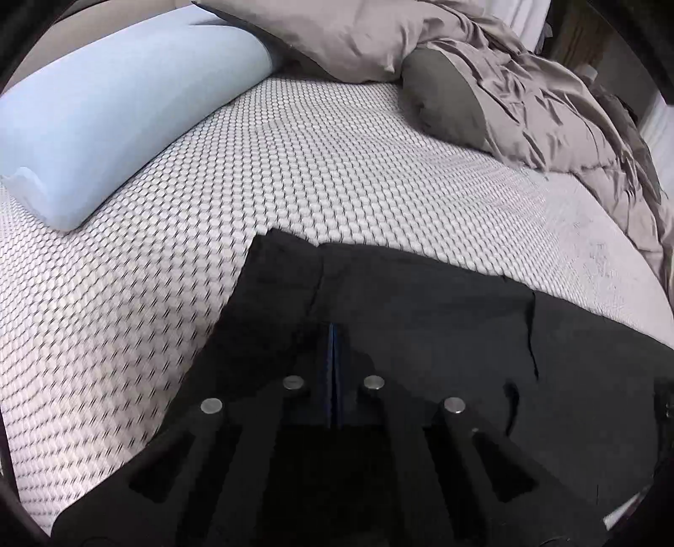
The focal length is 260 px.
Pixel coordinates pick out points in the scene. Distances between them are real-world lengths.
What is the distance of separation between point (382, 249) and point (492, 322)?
10.5 centimetres

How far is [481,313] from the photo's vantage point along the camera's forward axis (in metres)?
0.17

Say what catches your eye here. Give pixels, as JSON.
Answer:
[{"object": "honeycomb-patterned mattress cover", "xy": [337, 177]}, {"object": "pale blue bolster pillow", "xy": [118, 113]}]

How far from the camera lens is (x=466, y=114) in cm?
27.3

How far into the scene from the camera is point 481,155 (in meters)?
0.31

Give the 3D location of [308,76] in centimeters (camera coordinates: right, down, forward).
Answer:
(-3.9, -31.6, 34.6)

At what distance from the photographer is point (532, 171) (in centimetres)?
33.8

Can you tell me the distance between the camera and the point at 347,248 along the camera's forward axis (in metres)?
0.18

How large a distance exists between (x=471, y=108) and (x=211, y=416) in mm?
397

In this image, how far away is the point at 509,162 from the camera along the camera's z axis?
315mm

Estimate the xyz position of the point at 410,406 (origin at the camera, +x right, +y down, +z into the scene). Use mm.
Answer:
(24, 43, 70)

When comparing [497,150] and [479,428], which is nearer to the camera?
[479,428]

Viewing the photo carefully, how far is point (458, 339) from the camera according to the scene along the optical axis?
16.0 cm

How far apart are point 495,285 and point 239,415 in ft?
0.64

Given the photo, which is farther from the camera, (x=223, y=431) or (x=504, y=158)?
(x=504, y=158)

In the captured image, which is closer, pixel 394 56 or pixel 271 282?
pixel 271 282

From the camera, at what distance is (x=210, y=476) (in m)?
0.04

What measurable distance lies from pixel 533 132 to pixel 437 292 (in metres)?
0.42
